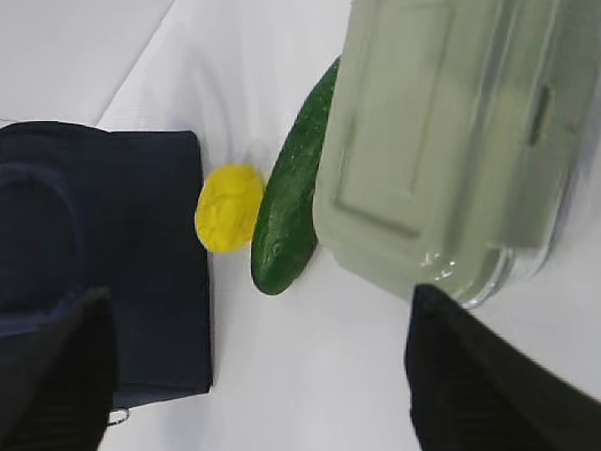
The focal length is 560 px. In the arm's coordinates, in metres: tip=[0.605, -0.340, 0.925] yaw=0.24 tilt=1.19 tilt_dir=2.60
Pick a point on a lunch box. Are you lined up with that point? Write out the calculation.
Lunch box: at (444, 111)
Going straight down, the gripper lands: right of the image
Offset right in the image ≈ -0.015 m
Offset up in the image ≈ 0.075 m
Image right, in the arm's axes = (cos(yaw), sin(yaw)) = (cos(0.24), sin(0.24)) = (0.971, 0.238)
Image up, in the arm's axes = (-sin(yaw), cos(yaw)) = (-0.238, 0.971)
Move = offset right * image right + offset up * image up = -0.015 * (0.971, 0.238) + 0.075 * (-0.238, 0.971) = (-0.032, 0.069) m
Goal = tip + move = (0.605, -0.340) + (-0.032, 0.069) = (0.573, -0.271) m
Length of the move = sqrt((-0.032)^2 + 0.069^2) = 0.076 m
Lined up (within 0.02 m)? 0.076 >= 0.02, so no
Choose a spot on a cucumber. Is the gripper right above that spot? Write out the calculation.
Cucumber: at (289, 196)
Going straight down, the gripper lands: right of the image
Offset right in the image ≈ -0.149 m
Offset up in the image ≈ 0.085 m
Image right, in the arm's axes = (cos(yaw), sin(yaw)) = (cos(0.24), sin(0.24)) = (0.971, 0.238)
Image up, in the arm's axes = (-sin(yaw), cos(yaw)) = (-0.238, 0.971)
Move = offset right * image right + offset up * image up = -0.149 * (0.971, 0.238) + 0.085 * (-0.238, 0.971) = (-0.165, 0.047) m
Goal = tip + move = (0.605, -0.340) + (-0.165, 0.047) = (0.440, -0.293) m
Length of the move = sqrt((-0.165)^2 + 0.047^2) = 0.172 m
Lined up (within 0.02 m)? 0.172 >= 0.02, so no
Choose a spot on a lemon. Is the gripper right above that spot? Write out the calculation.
Lemon: at (228, 209)
Going straight down, the gripper lands: right of the image
Offset right in the image ≈ -0.235 m
Offset up in the image ≈ 0.100 m
Image right, in the arm's axes = (cos(yaw), sin(yaw)) = (cos(0.24), sin(0.24)) = (0.971, 0.238)
Image up, in the arm's axes = (-sin(yaw), cos(yaw)) = (-0.238, 0.971)
Move = offset right * image right + offset up * image up = -0.235 * (0.971, 0.238) + 0.100 * (-0.238, 0.971) = (-0.252, 0.041) m
Goal = tip + move = (0.605, -0.340) + (-0.252, 0.041) = (0.353, -0.299) m
Length of the move = sqrt((-0.252)^2 + 0.041^2) = 0.255 m
Lined up (within 0.02 m)? 0.255 >= 0.02, so no
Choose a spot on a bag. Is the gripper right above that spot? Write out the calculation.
Bag: at (75, 250)
Going straight down, the gripper lands: right of the image
Offset right in the image ≈ -0.289 m
Offset up in the image ≈ 0.072 m
Image right, in the arm's axes = (cos(yaw), sin(yaw)) = (cos(0.24), sin(0.24)) = (0.971, 0.238)
Image up, in the arm's axes = (-sin(yaw), cos(yaw)) = (-0.238, 0.971)
Move = offset right * image right + offset up * image up = -0.289 * (0.971, 0.238) + 0.072 * (-0.238, 0.971) = (-0.298, 0.001) m
Goal = tip + move = (0.605, -0.340) + (-0.298, 0.001) = (0.307, -0.339) m
Length of the move = sqrt((-0.298)^2 + 0.001^2) = 0.298 m
Lined up (within 0.02 m)? 0.298 >= 0.02, so no
